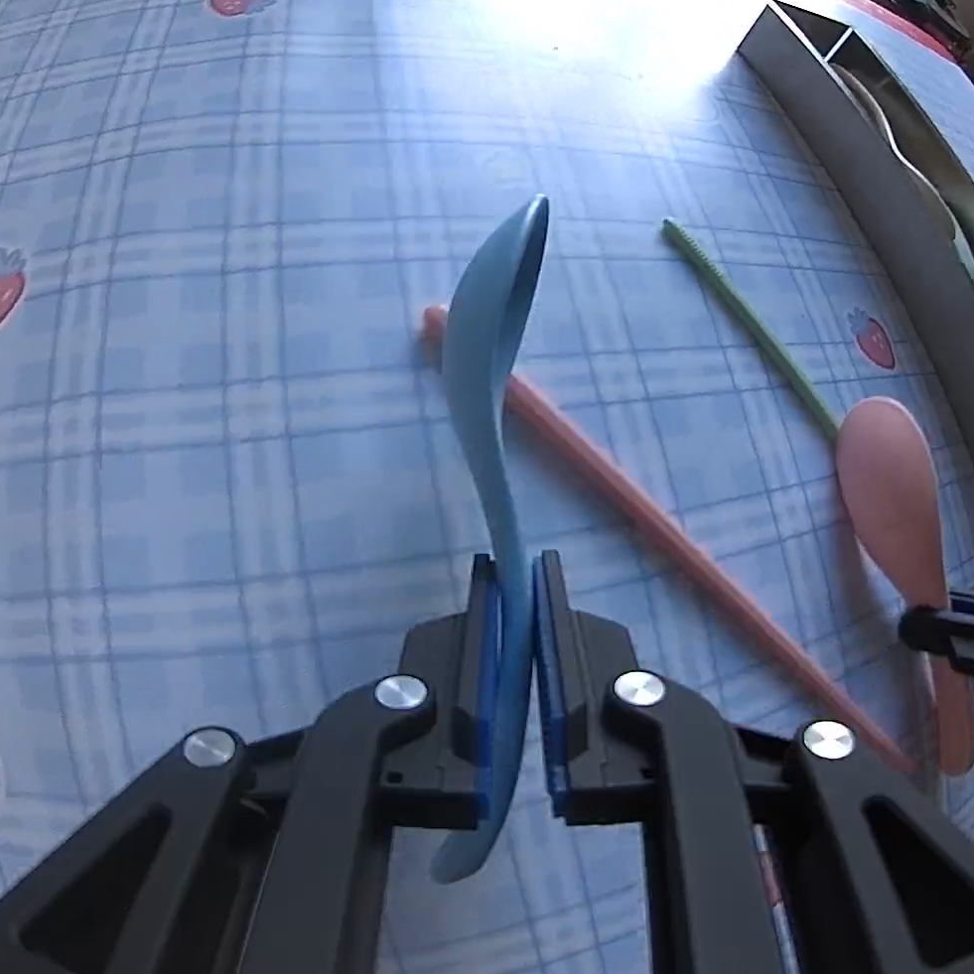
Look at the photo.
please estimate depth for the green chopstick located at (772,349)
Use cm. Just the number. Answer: 20.1
